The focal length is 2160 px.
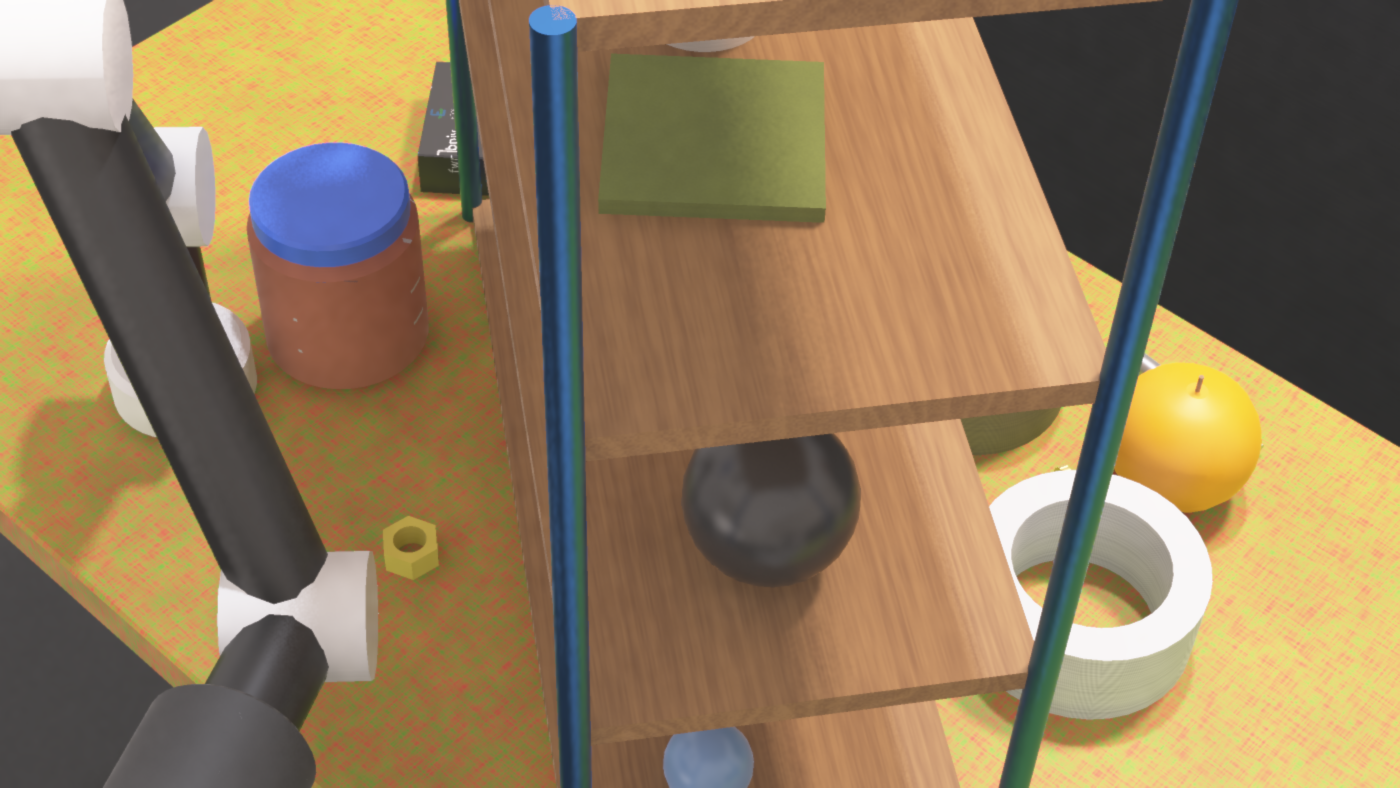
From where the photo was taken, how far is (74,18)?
807 mm

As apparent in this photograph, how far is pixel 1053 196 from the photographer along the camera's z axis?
1.73 meters

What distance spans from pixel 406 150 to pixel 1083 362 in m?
0.65

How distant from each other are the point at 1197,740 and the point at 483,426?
0.39 m

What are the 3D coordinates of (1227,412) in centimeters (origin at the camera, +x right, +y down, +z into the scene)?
(25.6, 0.9, 104.8)

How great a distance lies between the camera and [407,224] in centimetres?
108.7

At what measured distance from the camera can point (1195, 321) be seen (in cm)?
169.9

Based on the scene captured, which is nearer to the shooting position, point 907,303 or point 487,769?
point 907,303

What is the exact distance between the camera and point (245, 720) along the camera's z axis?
2.743 ft

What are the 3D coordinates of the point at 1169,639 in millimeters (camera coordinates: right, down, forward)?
(213, 112, 980)

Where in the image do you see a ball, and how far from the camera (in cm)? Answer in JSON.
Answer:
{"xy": [709, 759], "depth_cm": 93.0}

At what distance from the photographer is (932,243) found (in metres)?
0.73

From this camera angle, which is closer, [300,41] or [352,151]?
[352,151]

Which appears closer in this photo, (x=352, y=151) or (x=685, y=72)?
(x=685, y=72)

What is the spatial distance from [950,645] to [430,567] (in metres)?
0.33

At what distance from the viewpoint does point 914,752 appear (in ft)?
3.21

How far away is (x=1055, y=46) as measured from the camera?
1637 mm

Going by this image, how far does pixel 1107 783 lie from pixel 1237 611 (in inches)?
4.88

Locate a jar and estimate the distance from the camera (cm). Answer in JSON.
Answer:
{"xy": [338, 265], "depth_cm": 106.2}
